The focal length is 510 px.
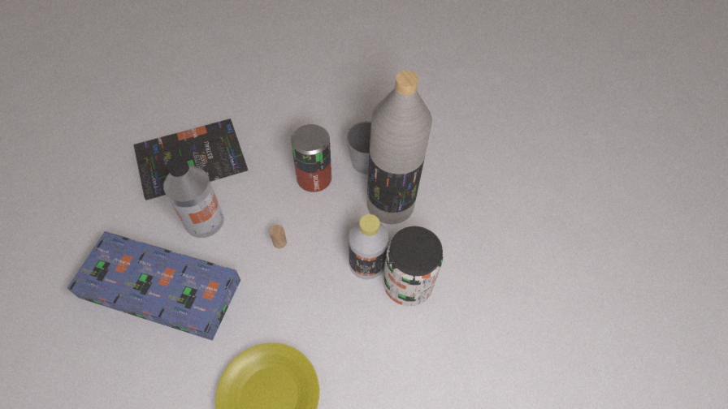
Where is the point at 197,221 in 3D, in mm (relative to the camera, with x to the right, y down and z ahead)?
(-274, 27, 837)

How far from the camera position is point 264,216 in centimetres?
91.1

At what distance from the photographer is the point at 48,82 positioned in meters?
1.07

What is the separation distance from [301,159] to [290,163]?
4.83 inches

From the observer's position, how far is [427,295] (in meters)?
0.81

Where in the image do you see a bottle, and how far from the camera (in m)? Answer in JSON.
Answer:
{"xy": [192, 198], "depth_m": 0.786}

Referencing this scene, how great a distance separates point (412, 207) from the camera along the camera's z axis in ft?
2.94

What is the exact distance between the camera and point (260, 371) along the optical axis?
30.05 inches

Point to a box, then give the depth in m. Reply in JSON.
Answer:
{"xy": [156, 285], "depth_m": 0.792}

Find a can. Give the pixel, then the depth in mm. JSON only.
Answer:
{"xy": [312, 157], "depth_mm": 848}

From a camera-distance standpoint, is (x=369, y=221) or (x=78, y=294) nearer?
(x=369, y=221)

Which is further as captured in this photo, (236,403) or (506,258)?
(506,258)

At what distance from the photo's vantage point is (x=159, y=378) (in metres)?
0.76

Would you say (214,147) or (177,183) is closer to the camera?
(177,183)

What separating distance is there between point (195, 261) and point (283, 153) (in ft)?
0.92

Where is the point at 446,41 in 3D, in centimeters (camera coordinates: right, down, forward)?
(19.0, -37.6, 117.1)

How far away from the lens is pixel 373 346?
31.18 inches

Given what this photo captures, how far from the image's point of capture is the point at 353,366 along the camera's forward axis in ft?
2.54

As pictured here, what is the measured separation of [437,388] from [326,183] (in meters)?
0.40

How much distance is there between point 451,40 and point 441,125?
0.26 meters
